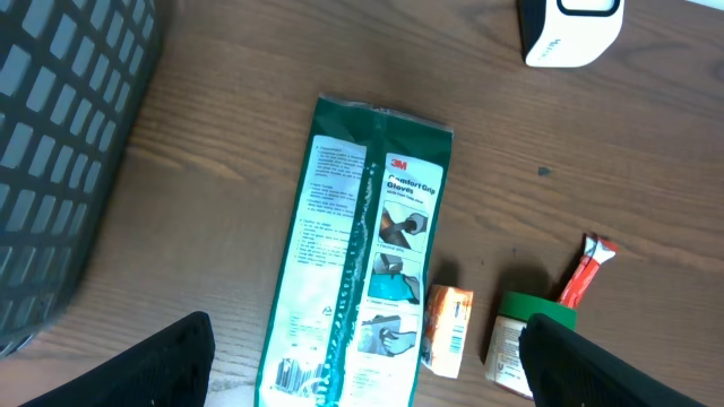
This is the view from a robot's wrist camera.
the small orange box located at (448, 310) aperture needed (cm)	3.6
the small orange box located at (448, 310) estimated length (cm)	7.5
the green glove package located at (341, 354) z-depth (cm)	31.1
real distance the green glove package located at (341, 354) to the small orange box located at (448, 310) (cm)	10.0
